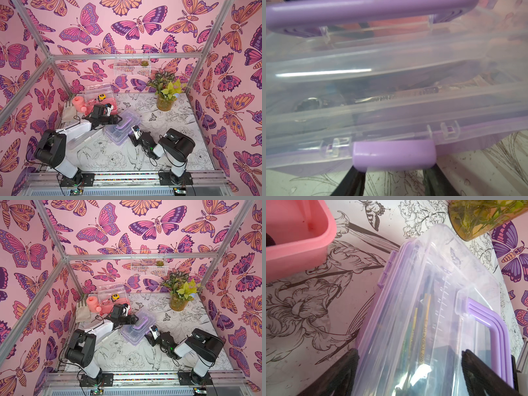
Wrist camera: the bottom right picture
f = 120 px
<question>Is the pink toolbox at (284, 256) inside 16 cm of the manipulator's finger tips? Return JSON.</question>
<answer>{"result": true}</answer>
